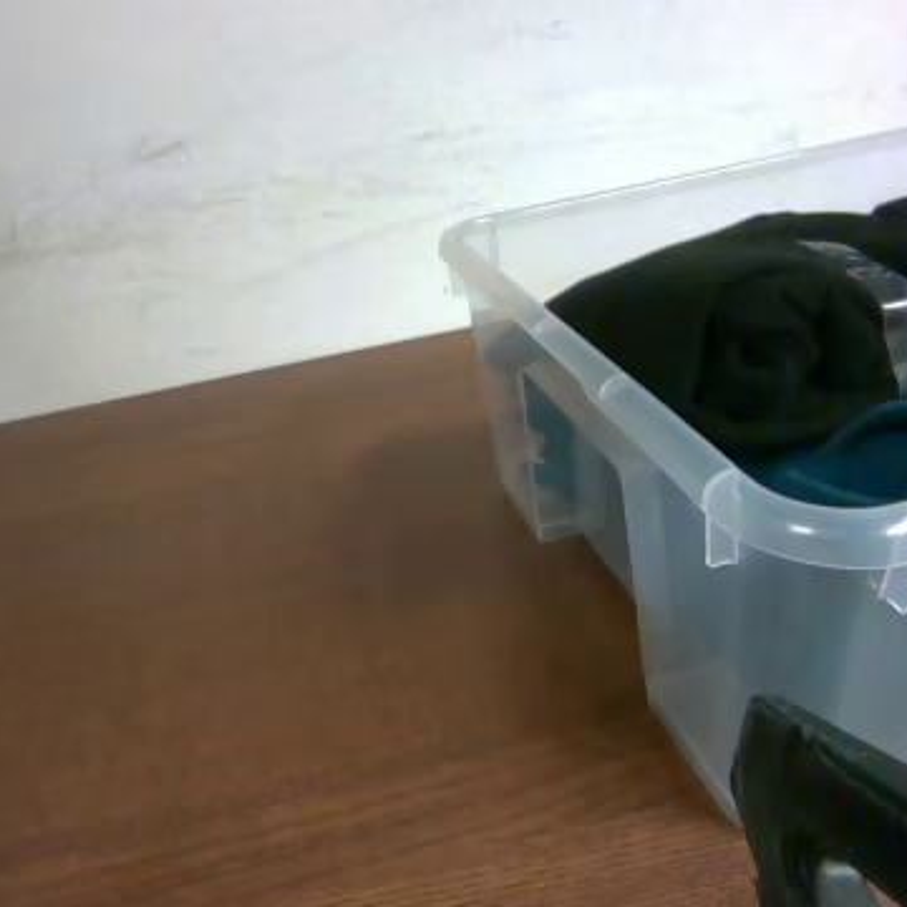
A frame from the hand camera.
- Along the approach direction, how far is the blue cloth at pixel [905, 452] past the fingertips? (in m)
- Roughly 0.155 meters.
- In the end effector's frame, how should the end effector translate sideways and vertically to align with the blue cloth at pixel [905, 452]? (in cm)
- Right 17.3 centimeters; down 3.7 centimeters.
